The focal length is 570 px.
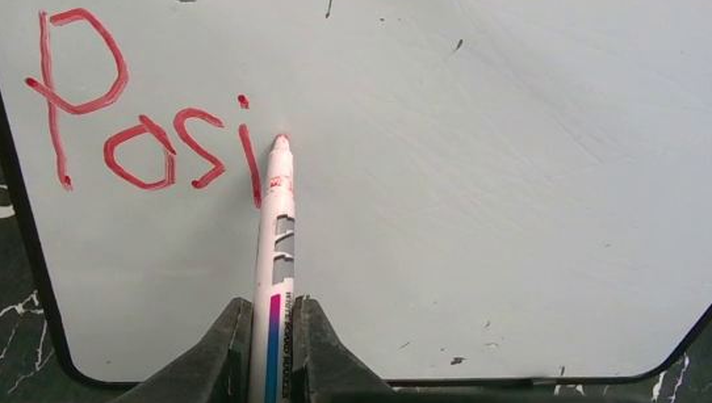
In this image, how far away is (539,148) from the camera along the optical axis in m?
0.21

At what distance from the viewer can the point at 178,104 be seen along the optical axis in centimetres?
17.5

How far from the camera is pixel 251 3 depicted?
0.16 meters

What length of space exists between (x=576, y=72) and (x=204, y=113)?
118mm

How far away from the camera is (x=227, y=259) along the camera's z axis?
214 mm

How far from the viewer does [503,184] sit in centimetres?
21.3

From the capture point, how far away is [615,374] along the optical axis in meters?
0.30

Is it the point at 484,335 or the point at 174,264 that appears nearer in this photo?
the point at 174,264

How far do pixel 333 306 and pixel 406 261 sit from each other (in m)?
0.04

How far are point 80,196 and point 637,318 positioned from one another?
0.810ft

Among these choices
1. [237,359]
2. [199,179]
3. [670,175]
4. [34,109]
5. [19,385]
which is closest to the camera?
[237,359]

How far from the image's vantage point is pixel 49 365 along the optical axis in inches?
10.45

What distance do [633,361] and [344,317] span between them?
0.16 metres

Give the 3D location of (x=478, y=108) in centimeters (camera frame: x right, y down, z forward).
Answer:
(3.9, -3.0, 19.2)

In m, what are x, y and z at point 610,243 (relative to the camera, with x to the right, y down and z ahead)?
(0.103, 0.018, 0.241)

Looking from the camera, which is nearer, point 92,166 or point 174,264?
point 92,166

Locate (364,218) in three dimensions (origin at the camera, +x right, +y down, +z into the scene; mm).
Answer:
(3, 7, 213)

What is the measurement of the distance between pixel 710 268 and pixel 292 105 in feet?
0.65

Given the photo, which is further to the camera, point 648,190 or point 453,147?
point 648,190

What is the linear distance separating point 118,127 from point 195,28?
0.04 metres

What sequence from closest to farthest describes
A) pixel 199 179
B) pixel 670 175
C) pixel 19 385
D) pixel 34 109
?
1. pixel 34 109
2. pixel 199 179
3. pixel 670 175
4. pixel 19 385

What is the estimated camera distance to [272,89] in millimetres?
177

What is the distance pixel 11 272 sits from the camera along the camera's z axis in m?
0.27
